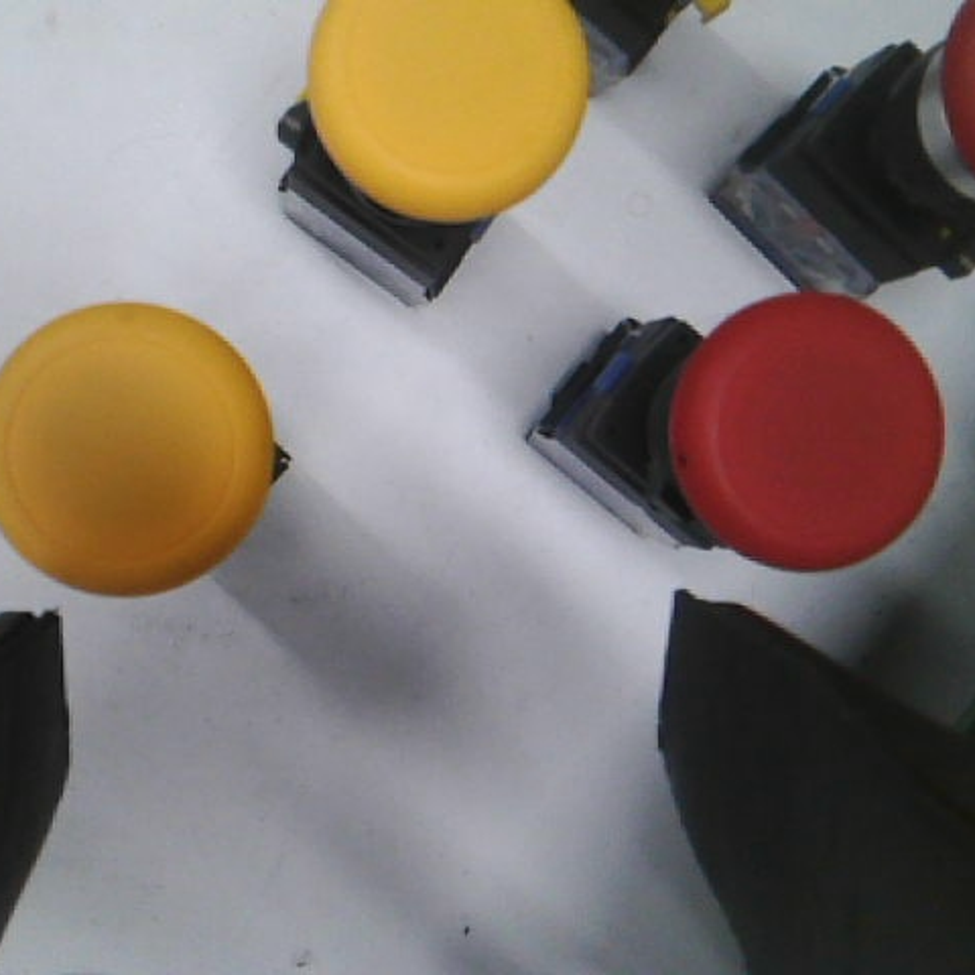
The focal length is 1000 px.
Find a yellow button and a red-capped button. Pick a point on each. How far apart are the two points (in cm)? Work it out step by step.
Yellow button: at (124, 427), depth: about 13.0 cm
Red-capped button: at (805, 421), depth: about 14.0 cm
Offset in the image plane: about 9.2 cm
Depth offset = 14.0 - 13.0 = 1.0 cm
Distance = sqrt(offset in the image plane^2 + depth offset^2) = sqrt(9.2^2 + 1.0^2) = 9.3 cm
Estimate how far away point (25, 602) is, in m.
0.20
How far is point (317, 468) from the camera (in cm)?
20.9
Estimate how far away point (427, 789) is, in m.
0.21
